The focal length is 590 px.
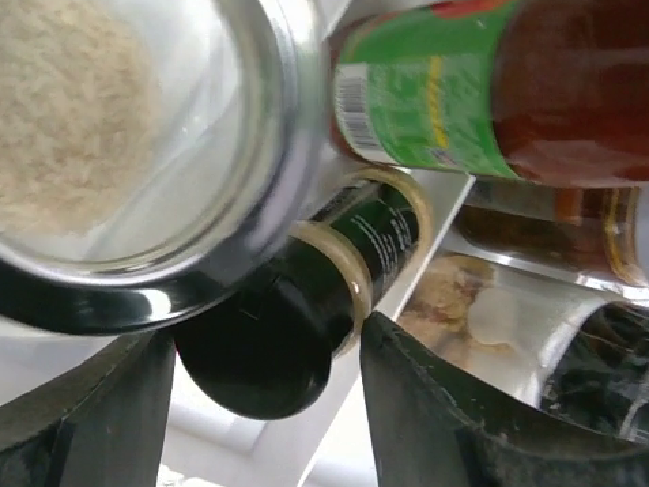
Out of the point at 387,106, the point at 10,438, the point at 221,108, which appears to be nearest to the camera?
the point at 10,438

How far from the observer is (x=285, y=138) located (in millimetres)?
95

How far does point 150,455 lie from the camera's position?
4.55 inches

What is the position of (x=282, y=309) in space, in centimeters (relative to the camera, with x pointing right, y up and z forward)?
(-0.9, -1.4, 12.7)

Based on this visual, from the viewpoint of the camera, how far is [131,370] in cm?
10.2

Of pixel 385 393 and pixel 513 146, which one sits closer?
pixel 385 393

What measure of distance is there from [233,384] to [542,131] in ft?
0.295

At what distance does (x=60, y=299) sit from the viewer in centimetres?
7.8

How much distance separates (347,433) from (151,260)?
192mm

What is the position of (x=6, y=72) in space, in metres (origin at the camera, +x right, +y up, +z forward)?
(-0.091, 0.049, 0.160)

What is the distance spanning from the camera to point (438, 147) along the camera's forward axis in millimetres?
164

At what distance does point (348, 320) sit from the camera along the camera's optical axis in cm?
13.7

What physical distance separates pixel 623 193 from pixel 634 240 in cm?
1.5

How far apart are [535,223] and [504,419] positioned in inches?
6.06

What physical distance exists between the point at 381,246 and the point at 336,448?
12.9cm

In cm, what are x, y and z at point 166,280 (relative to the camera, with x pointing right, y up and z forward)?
(-2.4, -0.6, 8.7)

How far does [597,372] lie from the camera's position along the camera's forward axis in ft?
0.551

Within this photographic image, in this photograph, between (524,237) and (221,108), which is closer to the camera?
(221,108)

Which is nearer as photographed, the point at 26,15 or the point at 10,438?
the point at 10,438

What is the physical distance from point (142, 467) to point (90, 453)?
0.109ft

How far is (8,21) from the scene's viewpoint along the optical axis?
159 millimetres

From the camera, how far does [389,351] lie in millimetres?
116

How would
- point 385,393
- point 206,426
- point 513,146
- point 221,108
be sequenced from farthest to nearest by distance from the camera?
point 206,426
point 221,108
point 513,146
point 385,393
